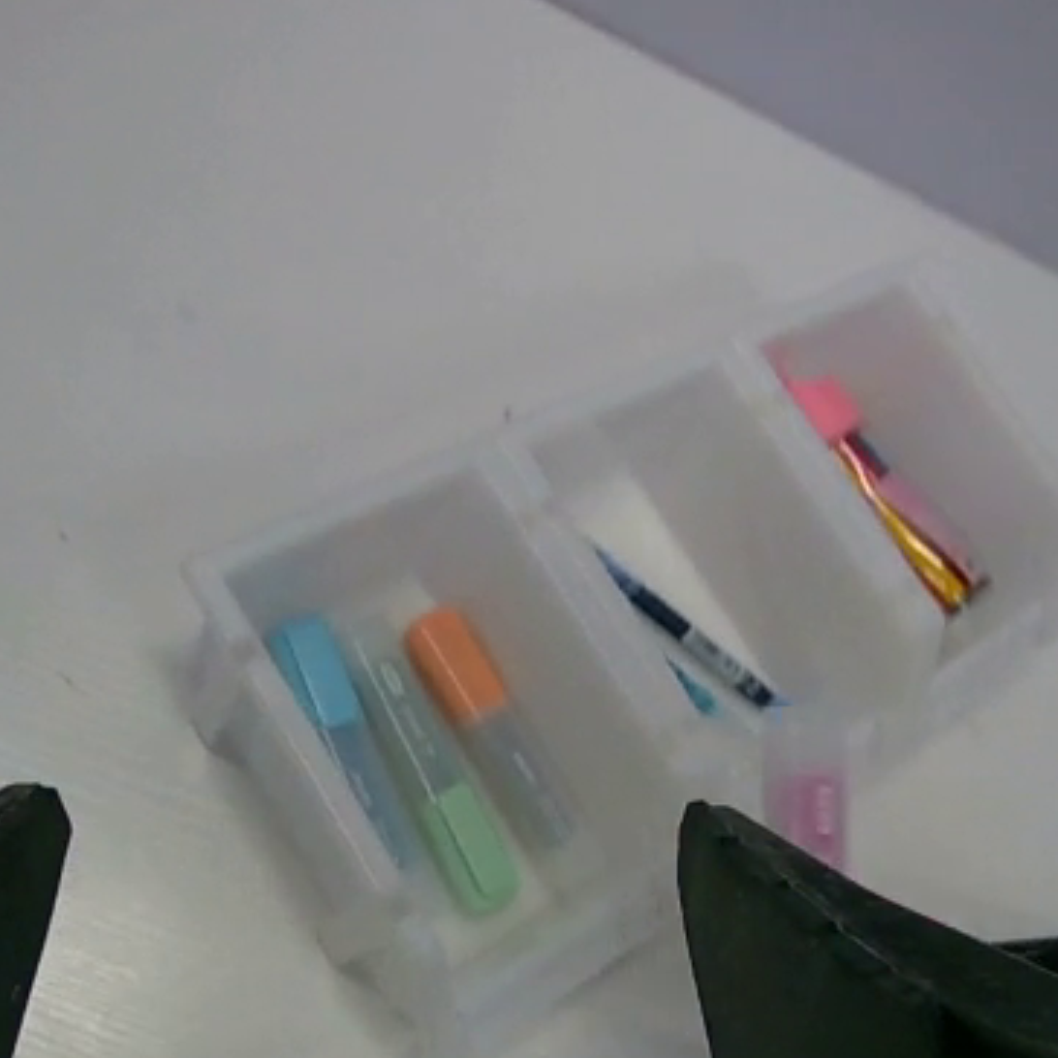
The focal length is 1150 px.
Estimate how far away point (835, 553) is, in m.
0.435
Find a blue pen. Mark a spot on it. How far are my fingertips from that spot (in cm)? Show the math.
Where the fingertips would meet: pixel (363, 821), depth ~ 14.9 cm
Blue pen: pixel (303, 646), depth ~ 41.7 cm
Ahead = object depth - fingertip depth = 41.7 - 14.9 = 26.8 cm
Right of the fingertips ~ -3.3 cm
Down from the fingertips ~ -3.4 cm
Straight-line distance = sqrt(ahead**2 + right**2 + down**2) = sqrt(26.8**2 + (-3.3)**2 + (-3.4)**2) = 27.2 cm
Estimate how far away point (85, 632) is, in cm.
41.0
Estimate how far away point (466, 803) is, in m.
0.427
